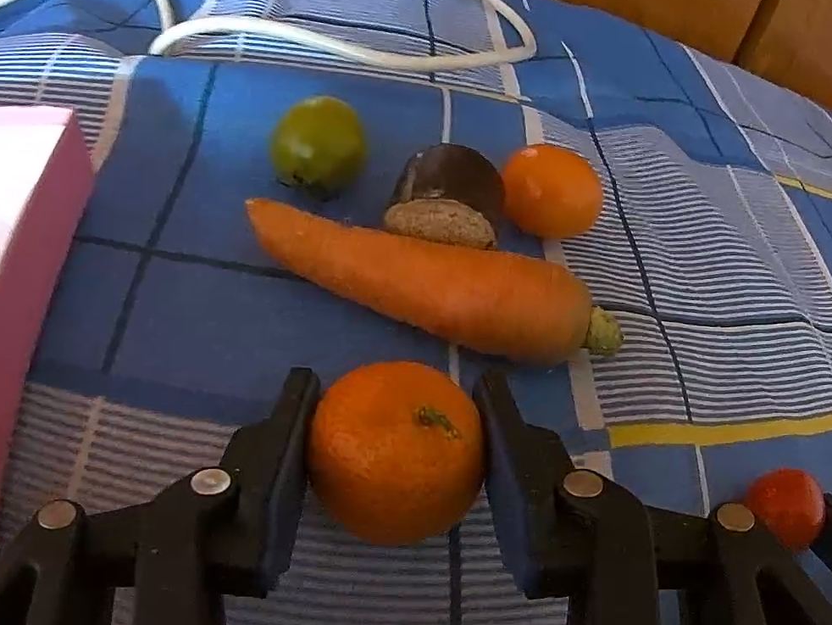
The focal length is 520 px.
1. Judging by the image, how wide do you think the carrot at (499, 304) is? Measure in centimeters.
2.4 cm
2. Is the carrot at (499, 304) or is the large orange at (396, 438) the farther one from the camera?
The carrot
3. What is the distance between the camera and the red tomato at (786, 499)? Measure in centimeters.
11.0 cm
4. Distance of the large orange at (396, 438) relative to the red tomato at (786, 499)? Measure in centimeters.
12.6 cm
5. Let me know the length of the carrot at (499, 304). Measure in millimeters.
105 mm
